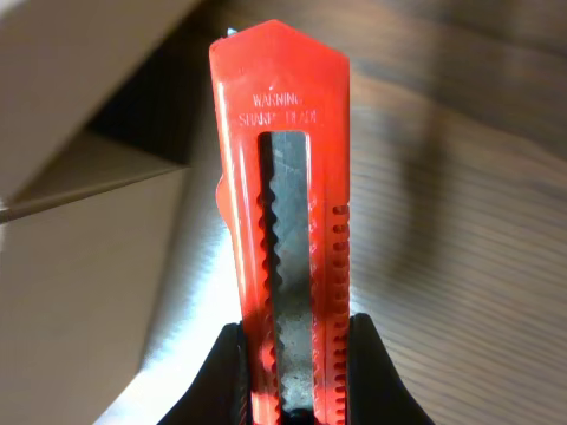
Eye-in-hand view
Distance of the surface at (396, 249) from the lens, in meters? 0.169 m
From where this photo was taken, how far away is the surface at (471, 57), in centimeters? 14.3 cm
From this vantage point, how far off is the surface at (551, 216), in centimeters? 14.9 cm
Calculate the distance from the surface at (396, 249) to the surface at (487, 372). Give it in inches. 2.8 in
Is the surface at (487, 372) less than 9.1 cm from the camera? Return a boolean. false
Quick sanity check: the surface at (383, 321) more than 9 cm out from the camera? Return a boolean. true
